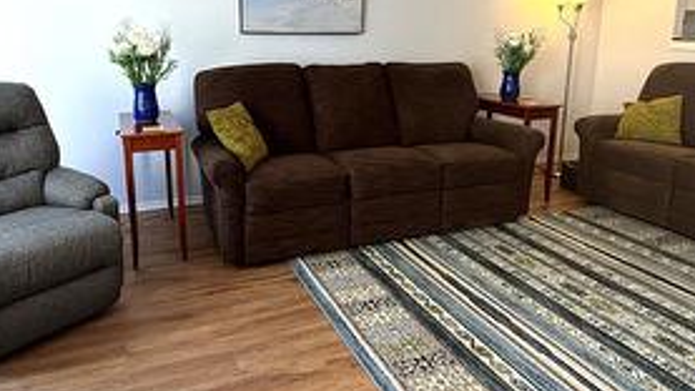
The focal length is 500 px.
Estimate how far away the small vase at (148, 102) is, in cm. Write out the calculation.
Edges: (146, 82), (146, 126)
True span ≈ 24.8 cm
Span in the image = 126 − 82 = 44 px
Depth = focal length × true span ÷ span in the image = 500 × 24.8 ÷ 44 = 281.8 cm
